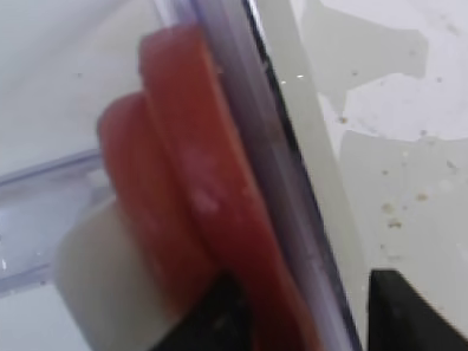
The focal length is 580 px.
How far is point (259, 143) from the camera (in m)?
0.162
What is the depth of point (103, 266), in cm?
11.3
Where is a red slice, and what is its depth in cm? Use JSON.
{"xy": [190, 116], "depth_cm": 10.2}
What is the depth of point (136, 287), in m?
0.119
